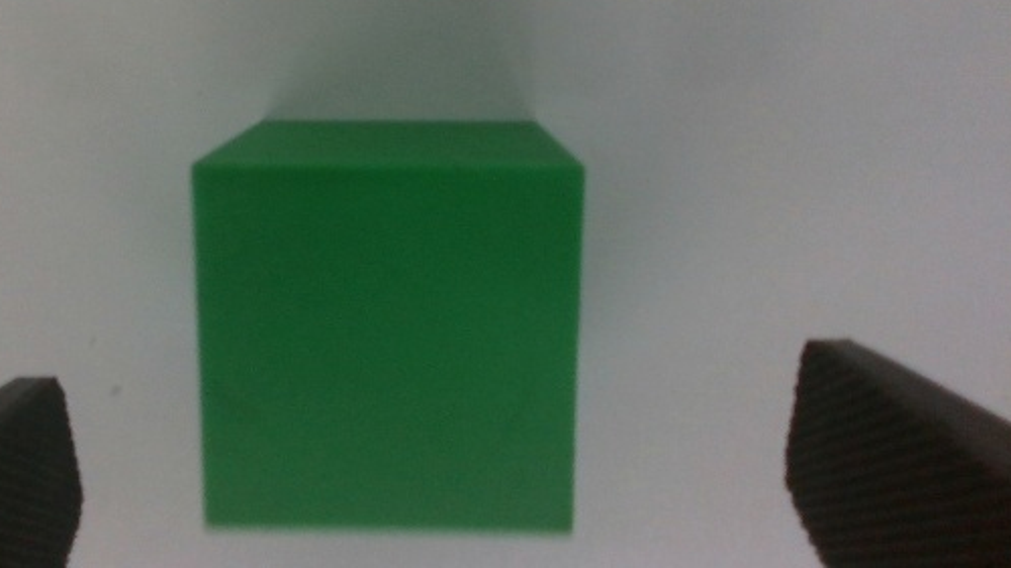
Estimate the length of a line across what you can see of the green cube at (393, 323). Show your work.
Real size ~ 4.9 cm
Endpoints: (198, 320), (576, 327)
Size in pixels = sqrt((576 - 198)**2 + (327 - 320)**2) = 378 px
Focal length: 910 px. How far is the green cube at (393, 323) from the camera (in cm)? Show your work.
Depth = focal length * real size / size in pixels = 910 * 4.9 / 378 = 11.8 cm
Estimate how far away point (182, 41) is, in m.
0.162
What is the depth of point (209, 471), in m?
0.122
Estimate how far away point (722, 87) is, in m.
0.160
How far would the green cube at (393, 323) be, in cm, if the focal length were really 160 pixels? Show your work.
Depth = focal length * real size / size in pixels = 160 * 4.9 / 378 = 2.1 cm
